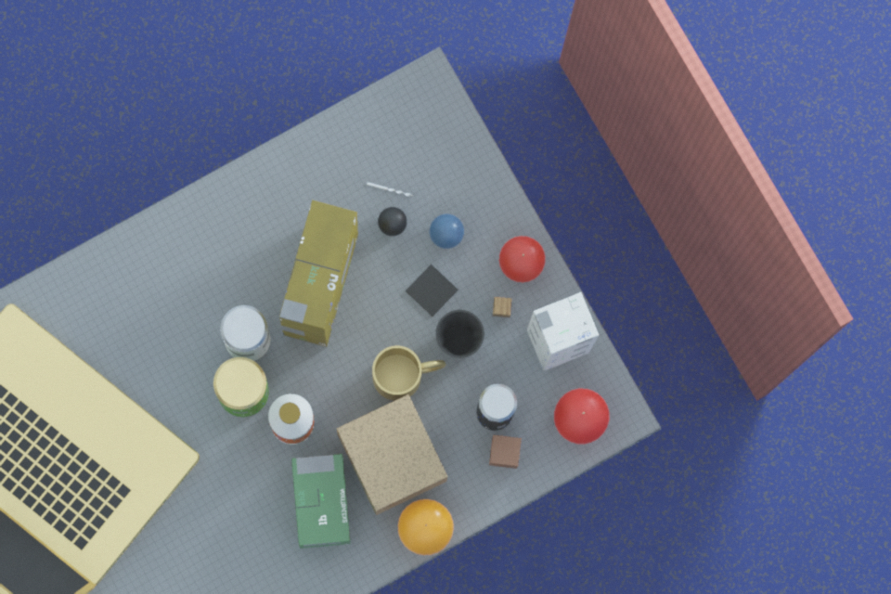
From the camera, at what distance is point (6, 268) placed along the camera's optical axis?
503.9 cm

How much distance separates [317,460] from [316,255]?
0.303 meters

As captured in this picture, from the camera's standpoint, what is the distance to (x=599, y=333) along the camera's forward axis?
14.257ft

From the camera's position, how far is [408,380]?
4.326 m

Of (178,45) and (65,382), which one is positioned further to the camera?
(178,45)

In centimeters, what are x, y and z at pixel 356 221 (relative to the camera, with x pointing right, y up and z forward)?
(-12.5, 10.7, 422.5)

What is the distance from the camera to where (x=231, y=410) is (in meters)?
4.249

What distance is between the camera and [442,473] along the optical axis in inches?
166.39

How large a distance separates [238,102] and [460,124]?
0.799m

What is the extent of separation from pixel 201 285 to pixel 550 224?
90.6 cm

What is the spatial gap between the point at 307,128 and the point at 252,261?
0.694 ft

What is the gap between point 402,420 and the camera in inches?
166.77

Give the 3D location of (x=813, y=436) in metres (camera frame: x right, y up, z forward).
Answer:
(0.617, -0.234, 5.027)

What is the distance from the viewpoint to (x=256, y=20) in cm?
511.0

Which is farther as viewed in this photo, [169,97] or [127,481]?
[169,97]

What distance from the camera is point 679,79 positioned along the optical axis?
4255 mm
